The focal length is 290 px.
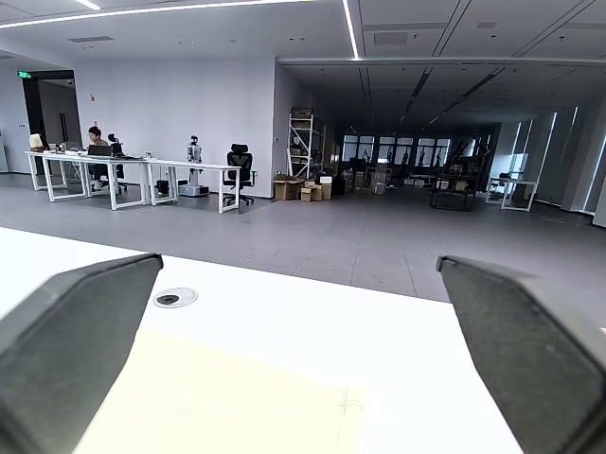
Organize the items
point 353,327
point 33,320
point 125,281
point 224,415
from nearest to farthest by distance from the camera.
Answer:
point 33,320 → point 125,281 → point 224,415 → point 353,327

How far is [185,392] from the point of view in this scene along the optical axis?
245mm

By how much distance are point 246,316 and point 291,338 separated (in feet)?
0.229

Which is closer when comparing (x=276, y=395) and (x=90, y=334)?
(x=90, y=334)

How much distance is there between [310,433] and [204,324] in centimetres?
18.3

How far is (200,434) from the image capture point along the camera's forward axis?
20.8 centimetres

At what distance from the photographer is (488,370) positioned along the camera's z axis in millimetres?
74

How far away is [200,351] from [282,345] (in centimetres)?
8.5

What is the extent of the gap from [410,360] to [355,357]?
0.187 ft

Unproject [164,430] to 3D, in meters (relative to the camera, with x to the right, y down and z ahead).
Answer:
(-0.100, 0.136, 0.210)

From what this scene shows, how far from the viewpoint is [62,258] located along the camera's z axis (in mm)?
508

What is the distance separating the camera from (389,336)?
0.341 m

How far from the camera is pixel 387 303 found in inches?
16.27

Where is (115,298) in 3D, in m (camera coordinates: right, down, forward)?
(-0.048, 0.014, 0.074)

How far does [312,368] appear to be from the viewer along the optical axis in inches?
11.05

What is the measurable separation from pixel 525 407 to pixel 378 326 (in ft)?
1.011

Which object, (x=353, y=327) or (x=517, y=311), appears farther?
(x=353, y=327)

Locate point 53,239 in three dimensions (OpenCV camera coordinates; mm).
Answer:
(-517, -9, 598)

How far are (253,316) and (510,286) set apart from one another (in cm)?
33.0

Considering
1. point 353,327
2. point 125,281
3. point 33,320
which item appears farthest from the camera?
point 353,327

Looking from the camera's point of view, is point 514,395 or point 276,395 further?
point 276,395

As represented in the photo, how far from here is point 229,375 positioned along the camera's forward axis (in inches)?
10.47

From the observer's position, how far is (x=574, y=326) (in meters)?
0.051
